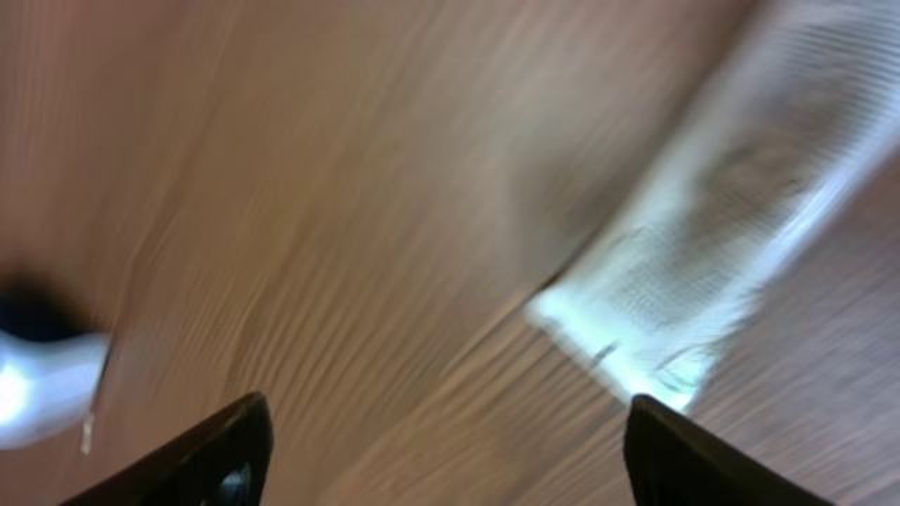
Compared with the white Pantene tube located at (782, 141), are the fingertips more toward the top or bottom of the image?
bottom
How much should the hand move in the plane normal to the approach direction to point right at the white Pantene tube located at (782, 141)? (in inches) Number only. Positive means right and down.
[4.9, -1.5]
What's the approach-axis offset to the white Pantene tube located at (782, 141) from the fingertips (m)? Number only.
0.097
